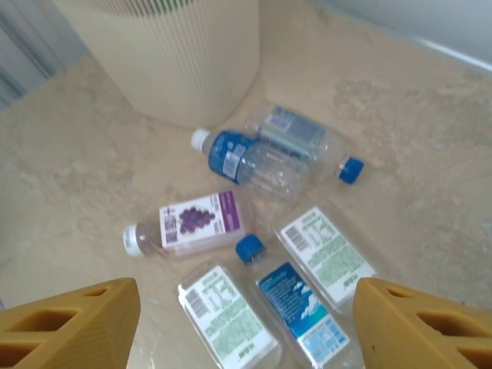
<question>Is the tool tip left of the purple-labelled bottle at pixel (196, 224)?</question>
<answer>no</answer>
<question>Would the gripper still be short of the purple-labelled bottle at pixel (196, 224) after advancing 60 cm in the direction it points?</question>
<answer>no</answer>
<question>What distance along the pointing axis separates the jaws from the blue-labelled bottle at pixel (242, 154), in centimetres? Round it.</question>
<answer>28 cm</answer>
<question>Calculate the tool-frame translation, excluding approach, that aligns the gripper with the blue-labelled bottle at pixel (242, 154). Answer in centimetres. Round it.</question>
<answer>1 cm to the left, then 6 cm down</answer>
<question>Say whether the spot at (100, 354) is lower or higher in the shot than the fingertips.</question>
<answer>lower</answer>
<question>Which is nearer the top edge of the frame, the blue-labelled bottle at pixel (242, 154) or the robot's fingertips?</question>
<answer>the blue-labelled bottle at pixel (242, 154)</answer>
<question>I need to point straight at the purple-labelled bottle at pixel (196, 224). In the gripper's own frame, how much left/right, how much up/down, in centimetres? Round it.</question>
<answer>6 cm to the left, then 13 cm down</answer>
